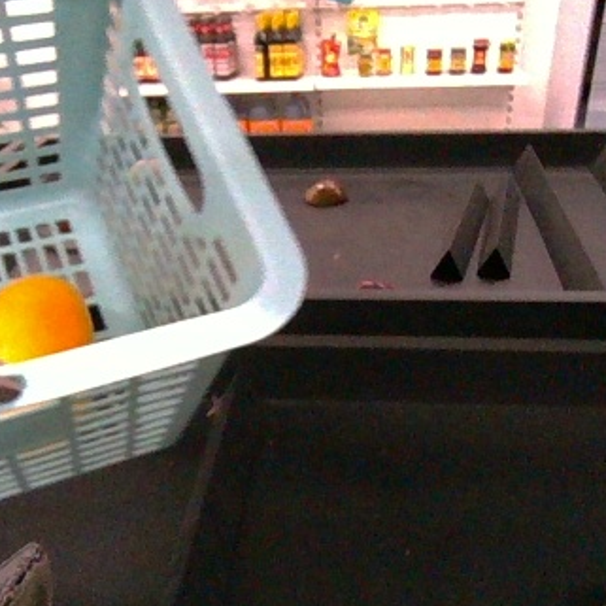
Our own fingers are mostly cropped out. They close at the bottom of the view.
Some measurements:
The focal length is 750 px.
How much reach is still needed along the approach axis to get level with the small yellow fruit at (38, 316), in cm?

29.5 cm

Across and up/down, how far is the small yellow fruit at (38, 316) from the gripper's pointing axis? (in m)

left 0.146 m; down 0.087 m

